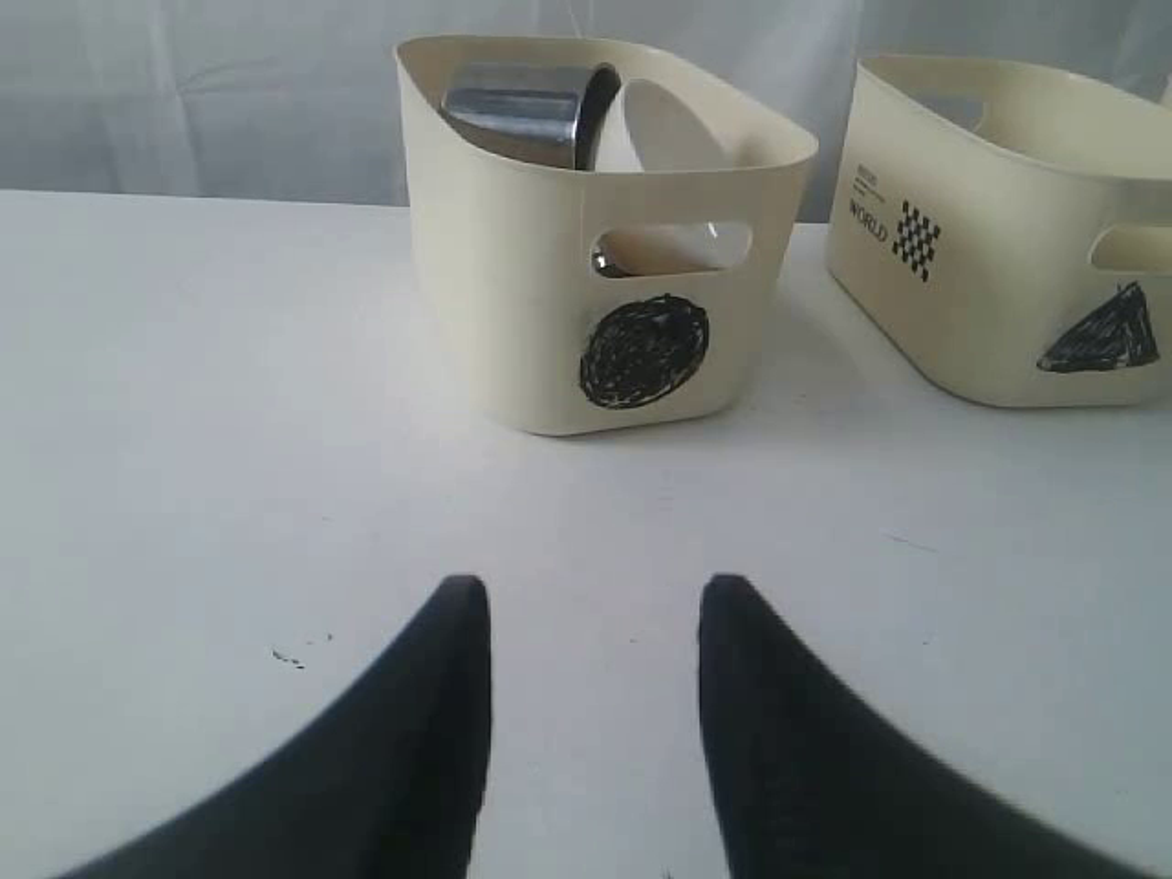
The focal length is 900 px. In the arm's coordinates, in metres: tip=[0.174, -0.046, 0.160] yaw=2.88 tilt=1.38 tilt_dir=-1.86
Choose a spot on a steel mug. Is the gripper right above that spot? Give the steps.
Steel mug: at (531, 105)
Where the gripper would land: below the picture
Gap right in the picture ≈ -0.024 m
Gap up in the picture ≈ 0.346 m
Picture right, in the arm's axes = (cos(yaw), sin(yaw)) = (cos(2.88), sin(2.88)) = (-0.966, 0.259)
Picture up, in the arm's axes = (-sin(yaw), cos(yaw)) = (-0.259, -0.966)
Move = gap right × picture right + gap up × picture up = -0.024 × (-0.966, 0.259) + 0.346 × (-0.259, -0.966) = (-0.066, -0.340) m
New position = tip + move = (0.174, -0.046) + (-0.066, -0.340) = (0.108, -0.386) m
Length of the move = √((-0.066)² + (-0.340)²) = 0.346 m
Lined up (within 0.02 m)? 0.346 ≥ 0.02, so no
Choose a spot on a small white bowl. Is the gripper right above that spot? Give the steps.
Small white bowl: at (663, 134)
Where the gripper would land: below the picture
Gap right in the picture ≈ 0.040 m
Gap up in the picture ≈ 0.346 m
Picture right, in the arm's axes = (cos(yaw), sin(yaw)) = (cos(2.88), sin(2.88)) = (-0.966, 0.259)
Picture up, in the arm's axes = (-sin(yaw), cos(yaw)) = (-0.259, -0.966)
Move = gap right × picture right + gap up × picture up = 0.040 × (-0.966, 0.259) + 0.346 × (-0.259, -0.966) = (-0.128, -0.324) m
New position = tip + move = (0.174, -0.046) + (-0.128, -0.324) = (0.046, -0.370) m
Length of the move = √((-0.128)² + (-0.324)²) = 0.348 m
Lined up (within 0.02 m)? 0.348 ≥ 0.02, so no
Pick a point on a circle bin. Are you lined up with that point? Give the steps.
Circle bin: at (605, 238)
Where the gripper would land: below the picture
Gap right in the picture ≈ 0.017 m
Gap up in the picture ≈ 0.305 m
Picture right, in the arm's axes = (cos(yaw), sin(yaw)) = (cos(2.88), sin(2.88)) = (-0.966, 0.259)
Picture up, in the arm's axes = (-sin(yaw), cos(yaw)) = (-0.259, -0.966)
Move = gap right × picture right + gap up × picture up = 0.017 × (-0.966, 0.259) + 0.305 × (-0.259, -0.966) = (-0.095, -0.290) m
New position = tip + move = (0.174, -0.046) + (-0.095, -0.290) = (0.079, -0.336) m
Length of the move = √((-0.095)² + (-0.290)²) = 0.305 m
Lined up (within 0.02 m)? 0.305 ≥ 0.02, so no
